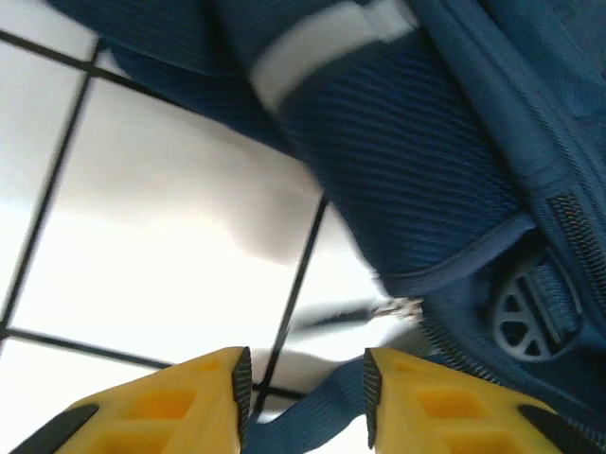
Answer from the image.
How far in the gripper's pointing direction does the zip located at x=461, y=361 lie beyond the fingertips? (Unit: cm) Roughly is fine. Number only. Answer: 2
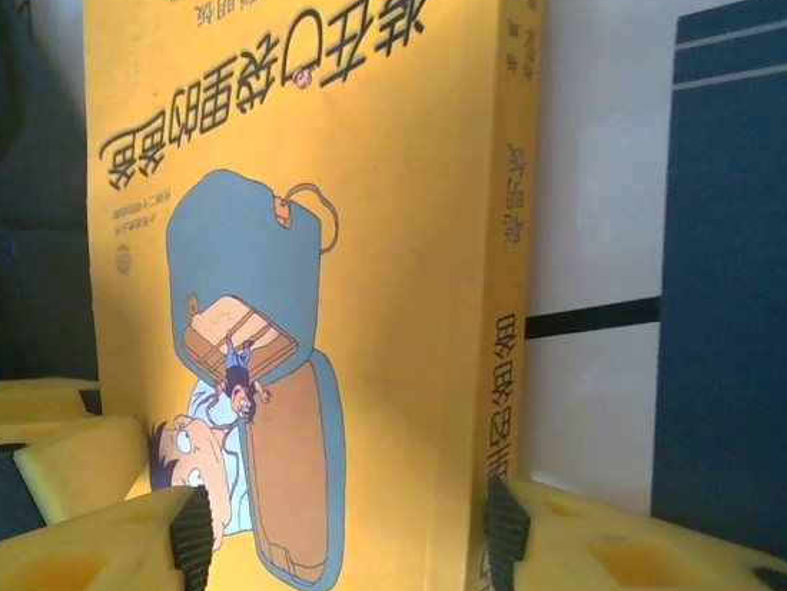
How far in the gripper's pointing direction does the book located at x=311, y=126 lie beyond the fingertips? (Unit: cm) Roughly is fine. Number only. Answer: 5
